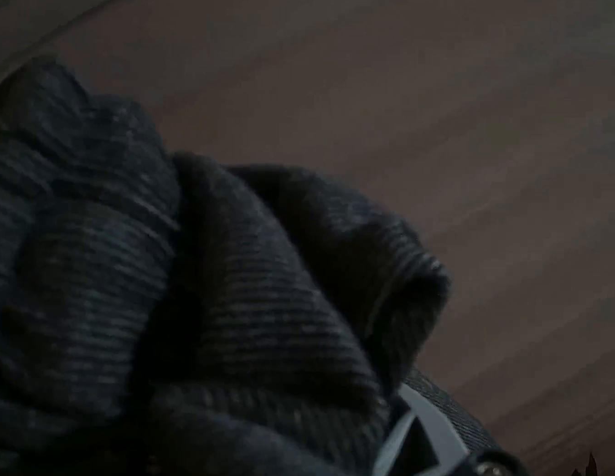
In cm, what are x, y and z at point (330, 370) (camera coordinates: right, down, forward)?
(0.3, 2.0, 6.8)

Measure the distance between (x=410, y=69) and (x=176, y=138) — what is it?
429mm

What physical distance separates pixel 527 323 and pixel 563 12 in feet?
2.260

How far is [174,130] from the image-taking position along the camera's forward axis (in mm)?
749

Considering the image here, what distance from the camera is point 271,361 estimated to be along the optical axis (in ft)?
0.222

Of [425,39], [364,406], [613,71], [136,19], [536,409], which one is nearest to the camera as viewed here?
[364,406]

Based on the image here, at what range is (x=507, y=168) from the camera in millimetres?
880

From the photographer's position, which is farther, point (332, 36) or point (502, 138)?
point (502, 138)

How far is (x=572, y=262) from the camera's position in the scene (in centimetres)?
98.4

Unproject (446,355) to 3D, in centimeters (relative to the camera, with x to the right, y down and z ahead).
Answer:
(32.2, 27.2, 100.3)

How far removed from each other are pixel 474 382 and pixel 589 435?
1.789 ft

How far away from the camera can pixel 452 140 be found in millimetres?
840

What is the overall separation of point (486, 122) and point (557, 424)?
911 mm

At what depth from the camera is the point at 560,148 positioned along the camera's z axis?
0.888m

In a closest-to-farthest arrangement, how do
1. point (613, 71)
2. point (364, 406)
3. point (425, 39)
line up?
point (364, 406) → point (425, 39) → point (613, 71)

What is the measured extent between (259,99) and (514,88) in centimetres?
49.3

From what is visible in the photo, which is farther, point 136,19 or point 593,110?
point 593,110

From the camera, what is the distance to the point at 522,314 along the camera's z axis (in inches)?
39.59

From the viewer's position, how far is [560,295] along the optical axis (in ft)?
3.313

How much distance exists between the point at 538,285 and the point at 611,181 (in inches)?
11.60

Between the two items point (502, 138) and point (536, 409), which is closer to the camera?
point (502, 138)

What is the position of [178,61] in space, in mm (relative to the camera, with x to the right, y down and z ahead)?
(-208, -285, 710)

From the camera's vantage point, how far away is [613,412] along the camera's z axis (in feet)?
3.953
